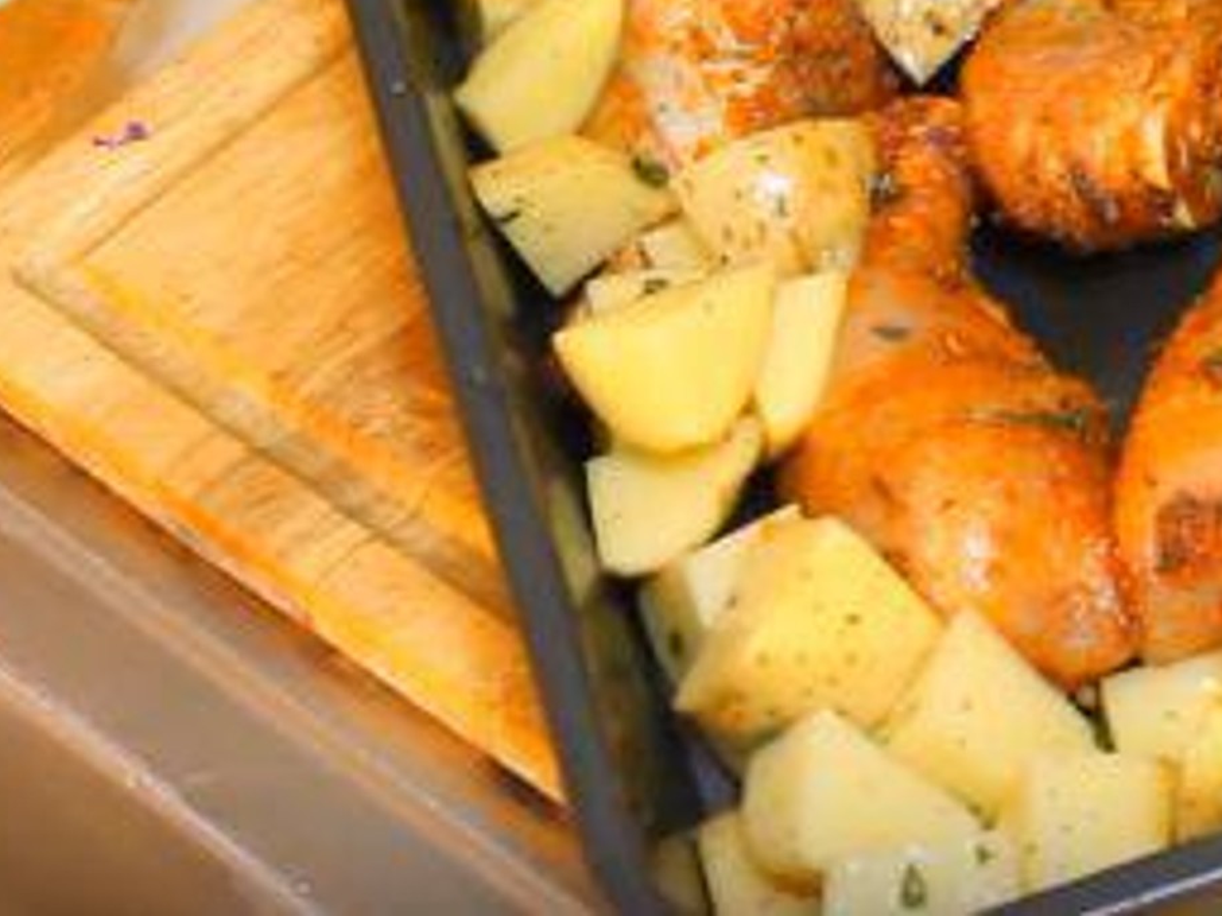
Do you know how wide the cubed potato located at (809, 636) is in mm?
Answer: Looks like 38 millimetres.
